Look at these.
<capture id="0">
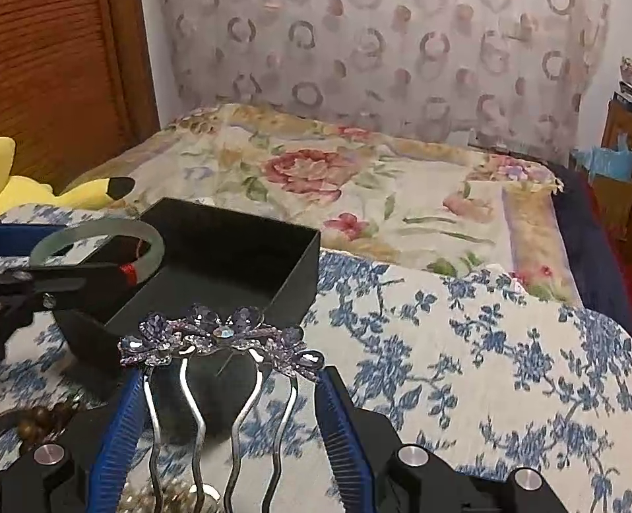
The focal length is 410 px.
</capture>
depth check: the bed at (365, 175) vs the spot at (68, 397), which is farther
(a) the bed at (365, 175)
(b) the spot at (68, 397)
a
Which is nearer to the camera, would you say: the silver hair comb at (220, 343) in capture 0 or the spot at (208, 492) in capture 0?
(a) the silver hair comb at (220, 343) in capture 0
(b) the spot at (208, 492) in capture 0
a
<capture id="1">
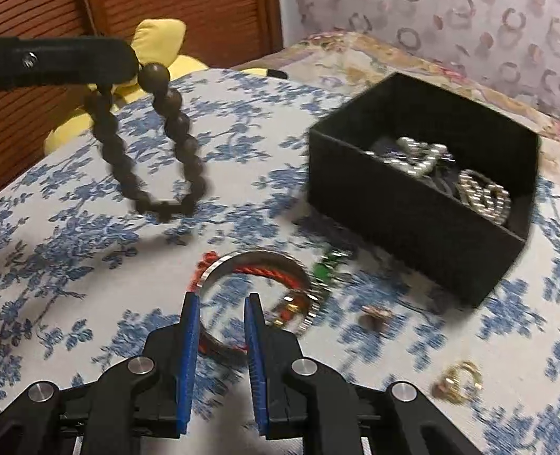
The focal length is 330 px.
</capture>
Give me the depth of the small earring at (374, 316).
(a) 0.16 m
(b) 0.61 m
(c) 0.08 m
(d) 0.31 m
a
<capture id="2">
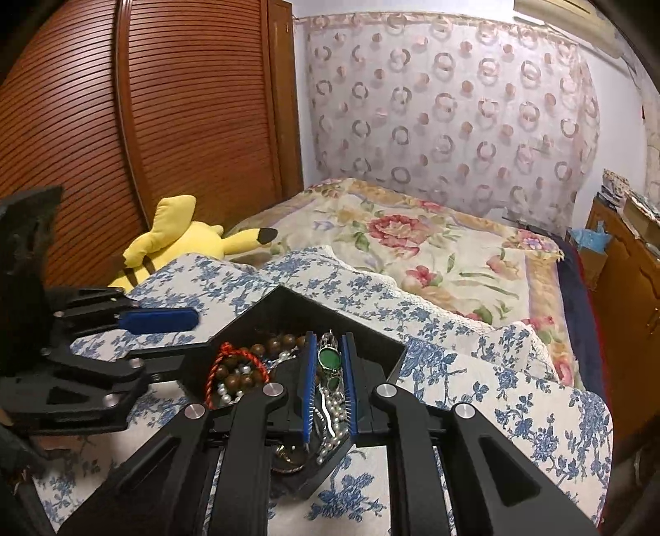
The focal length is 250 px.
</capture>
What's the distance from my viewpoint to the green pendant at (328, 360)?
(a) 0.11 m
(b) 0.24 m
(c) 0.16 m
a
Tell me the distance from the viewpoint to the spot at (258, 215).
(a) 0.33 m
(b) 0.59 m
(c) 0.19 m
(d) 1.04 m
d
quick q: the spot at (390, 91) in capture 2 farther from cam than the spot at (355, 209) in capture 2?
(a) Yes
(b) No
a
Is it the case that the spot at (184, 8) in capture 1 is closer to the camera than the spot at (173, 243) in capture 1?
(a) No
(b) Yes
a
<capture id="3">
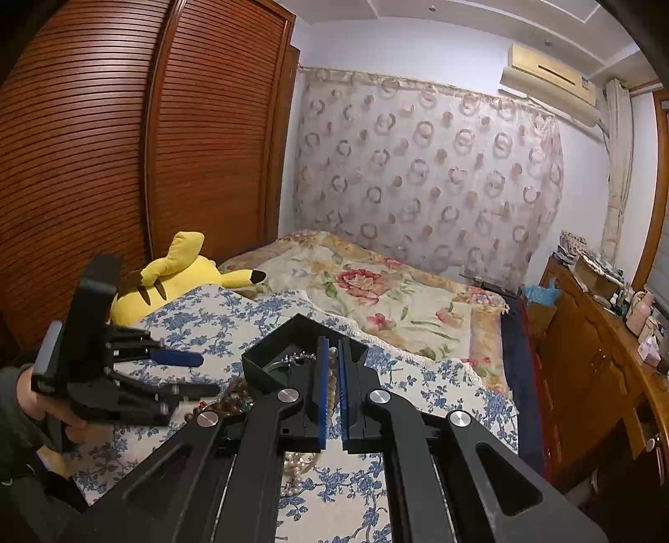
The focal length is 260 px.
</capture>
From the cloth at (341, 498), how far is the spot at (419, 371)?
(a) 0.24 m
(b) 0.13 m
a
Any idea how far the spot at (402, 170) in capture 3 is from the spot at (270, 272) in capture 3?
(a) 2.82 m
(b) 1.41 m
b
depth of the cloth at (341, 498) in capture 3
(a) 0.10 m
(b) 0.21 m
b
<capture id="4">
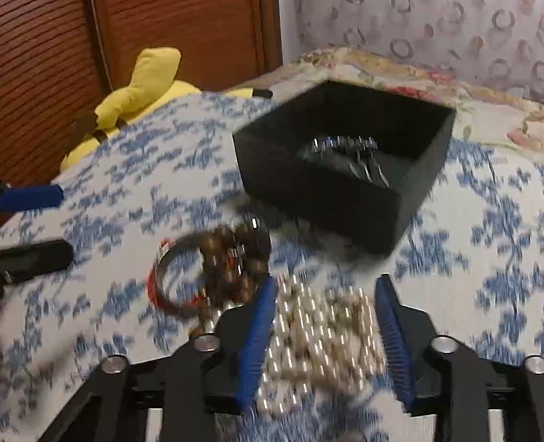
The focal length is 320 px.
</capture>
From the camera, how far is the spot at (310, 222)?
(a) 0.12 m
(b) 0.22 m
b
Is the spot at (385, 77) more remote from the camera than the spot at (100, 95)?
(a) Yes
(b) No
a
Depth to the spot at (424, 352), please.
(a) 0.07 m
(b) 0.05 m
a
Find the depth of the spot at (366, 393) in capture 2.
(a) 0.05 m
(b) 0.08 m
b
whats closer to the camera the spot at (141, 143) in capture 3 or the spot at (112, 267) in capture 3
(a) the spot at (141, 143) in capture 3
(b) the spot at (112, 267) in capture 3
b
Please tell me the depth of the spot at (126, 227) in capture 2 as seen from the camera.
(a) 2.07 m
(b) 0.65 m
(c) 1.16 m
b
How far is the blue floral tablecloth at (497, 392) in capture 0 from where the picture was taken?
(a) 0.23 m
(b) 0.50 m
a
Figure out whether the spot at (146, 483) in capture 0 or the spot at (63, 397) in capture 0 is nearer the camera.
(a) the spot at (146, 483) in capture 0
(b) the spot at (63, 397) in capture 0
a
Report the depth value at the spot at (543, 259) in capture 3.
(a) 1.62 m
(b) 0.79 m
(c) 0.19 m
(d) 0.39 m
a
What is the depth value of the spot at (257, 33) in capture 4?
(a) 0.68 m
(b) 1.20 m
b
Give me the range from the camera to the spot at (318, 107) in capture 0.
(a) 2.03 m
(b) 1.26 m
a
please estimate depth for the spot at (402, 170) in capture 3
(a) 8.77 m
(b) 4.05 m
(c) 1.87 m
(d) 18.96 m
c
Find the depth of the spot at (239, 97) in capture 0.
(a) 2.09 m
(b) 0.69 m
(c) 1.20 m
a
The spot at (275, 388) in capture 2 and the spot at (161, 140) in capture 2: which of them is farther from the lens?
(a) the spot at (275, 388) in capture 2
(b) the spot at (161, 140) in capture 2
b
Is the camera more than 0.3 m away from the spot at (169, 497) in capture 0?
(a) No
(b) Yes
a
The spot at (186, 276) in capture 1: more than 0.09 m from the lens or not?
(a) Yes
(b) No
a
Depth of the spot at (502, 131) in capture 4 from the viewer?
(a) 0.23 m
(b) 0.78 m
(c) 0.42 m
b
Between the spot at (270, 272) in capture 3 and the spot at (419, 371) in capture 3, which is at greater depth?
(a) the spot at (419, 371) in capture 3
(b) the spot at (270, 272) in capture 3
b
